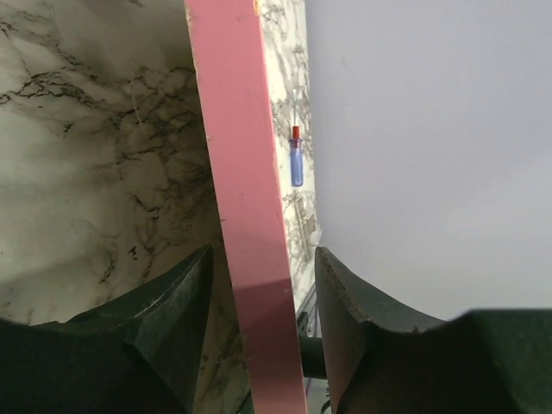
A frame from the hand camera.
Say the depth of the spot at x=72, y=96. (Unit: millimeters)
The depth is 178 millimeters.
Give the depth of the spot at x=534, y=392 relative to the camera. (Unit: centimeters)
Close to 3.0 centimeters.
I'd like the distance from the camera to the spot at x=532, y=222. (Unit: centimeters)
Somewhere near 68.4 centimeters.
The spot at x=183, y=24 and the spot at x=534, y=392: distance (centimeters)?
approx 32.1 centimeters
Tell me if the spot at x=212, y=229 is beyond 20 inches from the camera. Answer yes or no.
no
